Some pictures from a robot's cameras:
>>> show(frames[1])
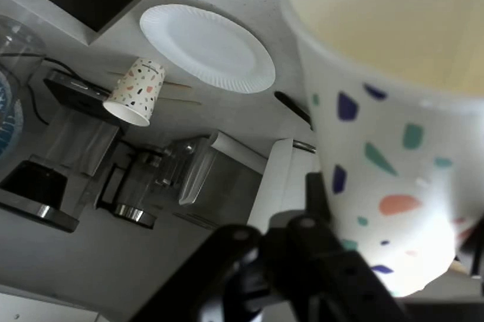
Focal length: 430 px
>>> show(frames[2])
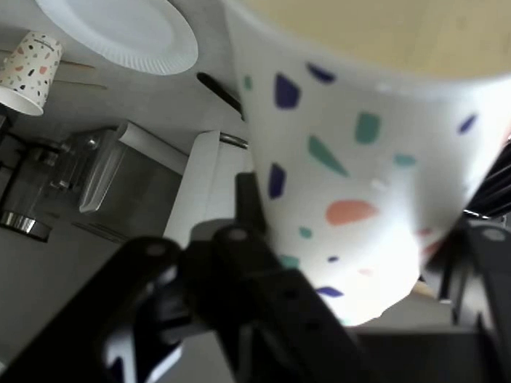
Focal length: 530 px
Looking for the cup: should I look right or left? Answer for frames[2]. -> Left
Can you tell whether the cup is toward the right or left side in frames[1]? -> Left
